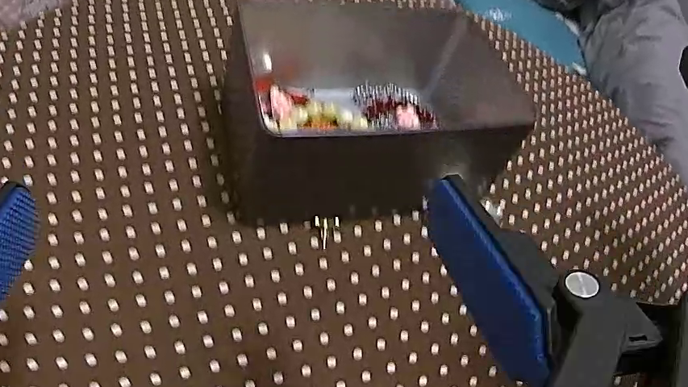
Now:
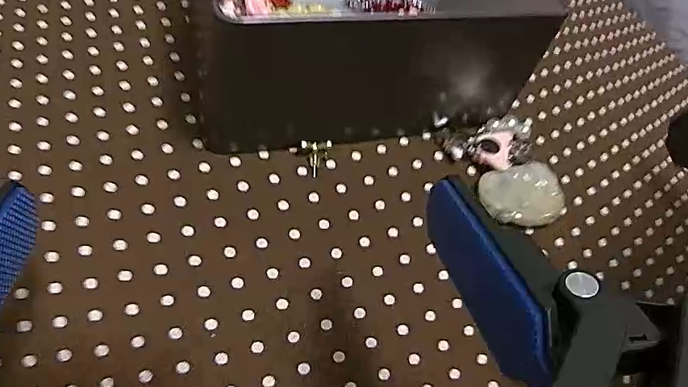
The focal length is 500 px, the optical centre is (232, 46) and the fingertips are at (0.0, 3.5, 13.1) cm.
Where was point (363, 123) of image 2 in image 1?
[364, 204]
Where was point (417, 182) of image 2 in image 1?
[406, 254]
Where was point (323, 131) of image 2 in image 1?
[332, 211]
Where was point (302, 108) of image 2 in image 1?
[318, 195]
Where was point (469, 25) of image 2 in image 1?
[456, 134]
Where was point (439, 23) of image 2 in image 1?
[431, 133]
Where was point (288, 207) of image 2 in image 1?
[302, 271]
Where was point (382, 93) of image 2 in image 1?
[382, 184]
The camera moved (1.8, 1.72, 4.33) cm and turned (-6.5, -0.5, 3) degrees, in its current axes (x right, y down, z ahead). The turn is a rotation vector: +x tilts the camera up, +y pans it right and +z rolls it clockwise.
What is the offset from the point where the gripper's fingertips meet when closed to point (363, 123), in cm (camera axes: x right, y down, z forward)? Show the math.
In image 1: (364, 204)
Lens distortion: too large to triangulate
Depth: about 18.8 cm
Right of the camera: about 5.1 cm
Down from the camera: about 3.0 cm
From the fingertips = (right, down, depth) - fingertips = (5.1, 3.0, 18.8) - (0.0, 3.5, 13.1) = (5.1, -0.5, 5.7) cm
Between the fingers? no
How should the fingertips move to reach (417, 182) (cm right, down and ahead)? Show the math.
In image 1: (406, 254)
Lens distortion: too large to triangulate
Depth: about 18.3 cm
Right of the camera: about 7.3 cm
Down from the camera: about 5.4 cm
From the fingertips = (right, down, depth) - fingertips = (7.3, 5.4, 18.3) - (0.0, 3.5, 13.1) = (7.3, 1.9, 5.2) cm
Between the fingers? no
